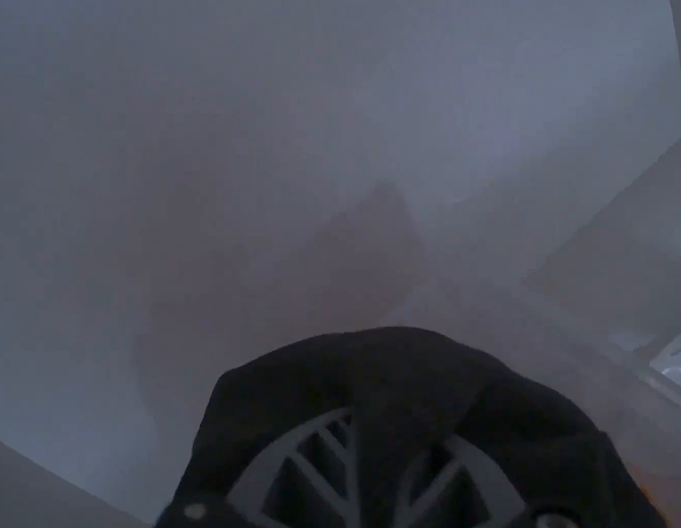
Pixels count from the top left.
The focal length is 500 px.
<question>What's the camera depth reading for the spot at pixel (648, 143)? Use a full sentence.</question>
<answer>The spot at pixel (648, 143) sits 691 millimetres from the camera.</answer>
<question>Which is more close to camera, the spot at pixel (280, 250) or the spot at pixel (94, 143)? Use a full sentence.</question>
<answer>The nearer to the camera, of the spot at pixel (280, 250) and the spot at pixel (94, 143), is the spot at pixel (94, 143).</answer>
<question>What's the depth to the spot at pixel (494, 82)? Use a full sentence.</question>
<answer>The camera is separated from the spot at pixel (494, 82) by 543 millimetres.</answer>
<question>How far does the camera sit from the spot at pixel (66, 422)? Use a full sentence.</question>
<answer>Relative to the camera, the spot at pixel (66, 422) sits at a depth of 496 millimetres.</answer>
